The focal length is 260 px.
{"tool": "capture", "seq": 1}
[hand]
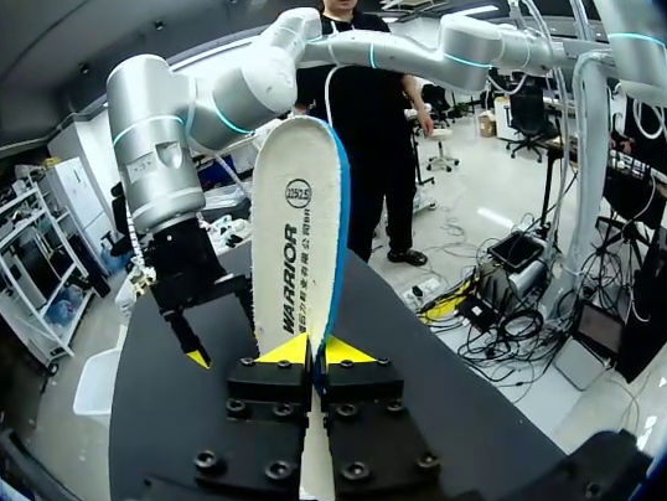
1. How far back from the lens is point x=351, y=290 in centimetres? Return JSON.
{"answer_cm": 52.4}
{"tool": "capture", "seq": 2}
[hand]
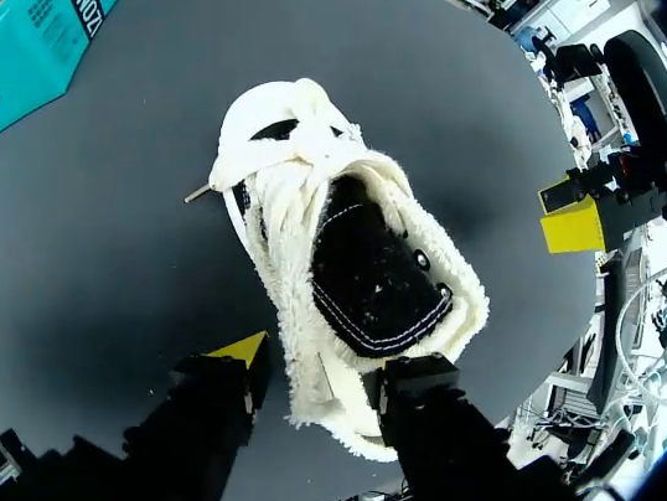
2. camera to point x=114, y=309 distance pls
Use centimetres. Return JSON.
{"answer_cm": 13.4}
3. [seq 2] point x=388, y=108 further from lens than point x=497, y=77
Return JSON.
{"answer": false}
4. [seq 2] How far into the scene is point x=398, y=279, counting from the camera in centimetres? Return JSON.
{"answer_cm": 9.3}
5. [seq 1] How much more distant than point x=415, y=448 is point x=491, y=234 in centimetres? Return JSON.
{"answer_cm": 162.8}
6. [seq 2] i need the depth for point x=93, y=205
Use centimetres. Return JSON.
{"answer_cm": 13.4}
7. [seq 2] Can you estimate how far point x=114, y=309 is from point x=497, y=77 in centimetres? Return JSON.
{"answer_cm": 55.3}
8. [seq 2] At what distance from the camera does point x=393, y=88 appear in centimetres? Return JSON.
{"answer_cm": 21.8}
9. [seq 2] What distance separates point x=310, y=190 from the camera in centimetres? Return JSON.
{"answer_cm": 9.2}
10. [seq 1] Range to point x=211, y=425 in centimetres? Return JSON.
{"answer_cm": 32.8}
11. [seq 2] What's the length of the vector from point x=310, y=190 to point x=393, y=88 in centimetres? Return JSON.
{"answer_cm": 19.9}
